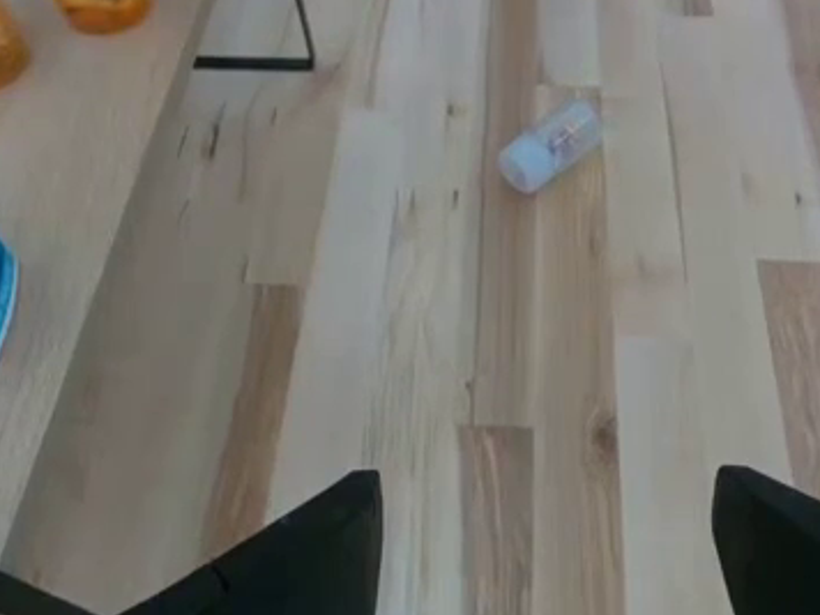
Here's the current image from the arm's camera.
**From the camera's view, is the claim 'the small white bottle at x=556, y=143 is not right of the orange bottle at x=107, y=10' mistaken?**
yes

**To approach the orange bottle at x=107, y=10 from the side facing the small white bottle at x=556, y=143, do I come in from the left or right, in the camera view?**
right

